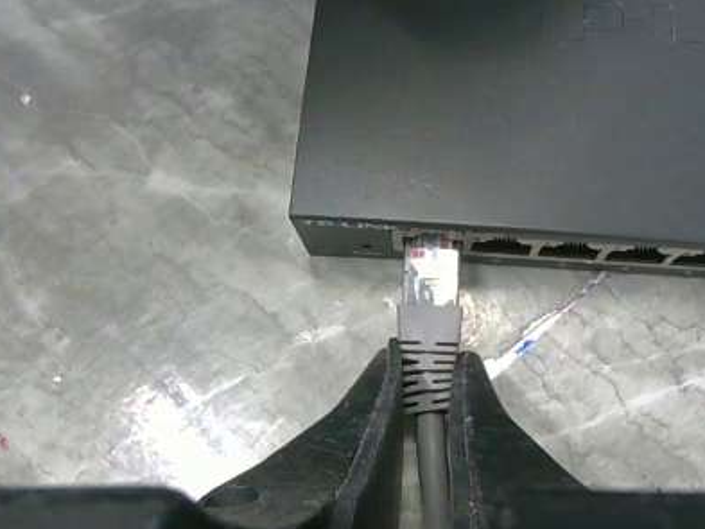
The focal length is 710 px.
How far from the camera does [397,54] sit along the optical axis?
15.4 centimetres

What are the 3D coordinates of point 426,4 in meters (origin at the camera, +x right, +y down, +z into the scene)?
(0.016, -0.057, 0.156)

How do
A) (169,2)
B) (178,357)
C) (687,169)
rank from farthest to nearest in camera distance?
(169,2), (178,357), (687,169)

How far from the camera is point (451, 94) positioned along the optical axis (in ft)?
0.491

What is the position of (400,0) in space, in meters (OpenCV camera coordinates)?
(0.011, -0.058, 0.157)

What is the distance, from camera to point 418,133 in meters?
0.148

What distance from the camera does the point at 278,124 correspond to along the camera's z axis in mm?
175

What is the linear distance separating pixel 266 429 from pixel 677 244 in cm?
9.5

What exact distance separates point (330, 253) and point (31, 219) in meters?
0.070

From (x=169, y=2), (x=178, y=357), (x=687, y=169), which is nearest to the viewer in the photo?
(x=687, y=169)

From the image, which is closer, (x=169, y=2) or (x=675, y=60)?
(x=675, y=60)

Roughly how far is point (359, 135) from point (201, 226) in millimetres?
46

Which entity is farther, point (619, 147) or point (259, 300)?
point (259, 300)

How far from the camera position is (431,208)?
14.3 centimetres

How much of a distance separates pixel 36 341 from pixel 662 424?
139 millimetres

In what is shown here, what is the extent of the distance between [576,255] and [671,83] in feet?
0.139

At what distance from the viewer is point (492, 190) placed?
0.469 ft

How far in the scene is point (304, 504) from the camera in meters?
0.072

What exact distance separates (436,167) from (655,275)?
5.8cm

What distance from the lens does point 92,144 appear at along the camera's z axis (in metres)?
0.179

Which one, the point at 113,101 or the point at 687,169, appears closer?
the point at 687,169

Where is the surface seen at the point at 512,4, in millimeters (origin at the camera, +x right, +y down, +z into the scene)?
(35, -58, 154)

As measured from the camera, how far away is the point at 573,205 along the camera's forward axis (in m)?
0.140
